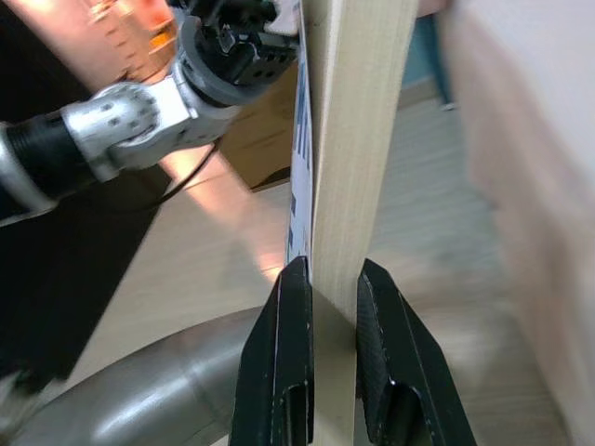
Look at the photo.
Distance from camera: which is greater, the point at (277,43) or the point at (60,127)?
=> The point at (60,127) is the farther one.
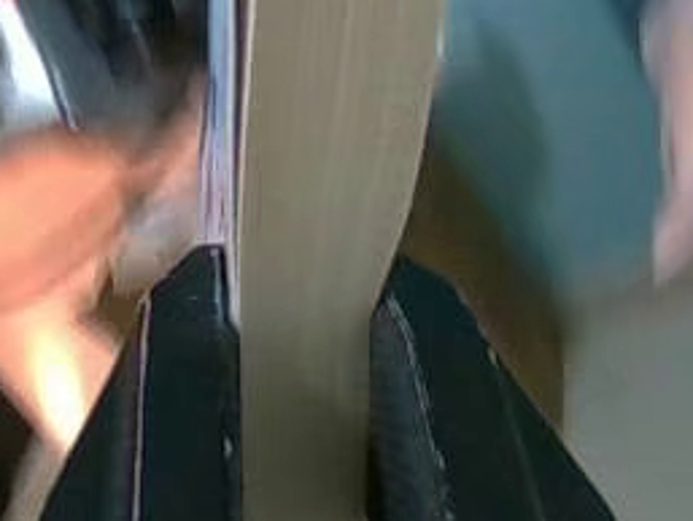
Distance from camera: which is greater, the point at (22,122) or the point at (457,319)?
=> The point at (22,122) is the farther one.
